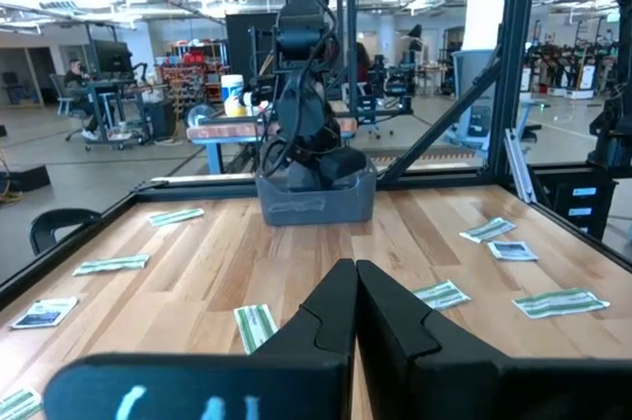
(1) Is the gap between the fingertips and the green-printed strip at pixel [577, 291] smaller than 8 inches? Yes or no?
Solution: No.
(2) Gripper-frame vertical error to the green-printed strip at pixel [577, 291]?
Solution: Down 6.5 inches.
